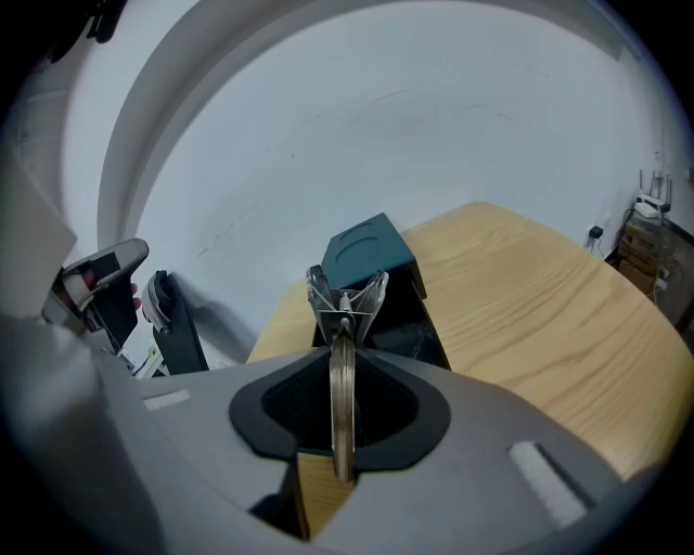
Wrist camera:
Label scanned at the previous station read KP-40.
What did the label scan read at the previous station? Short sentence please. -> The label read KP-40.
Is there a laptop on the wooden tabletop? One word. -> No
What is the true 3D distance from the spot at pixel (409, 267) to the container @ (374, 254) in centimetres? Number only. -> 6.3
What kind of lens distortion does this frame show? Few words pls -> Strong fisheye, dark corners
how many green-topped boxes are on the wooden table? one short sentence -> There is one green-topped box on the table.
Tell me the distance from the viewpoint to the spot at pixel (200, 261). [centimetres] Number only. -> 49.4
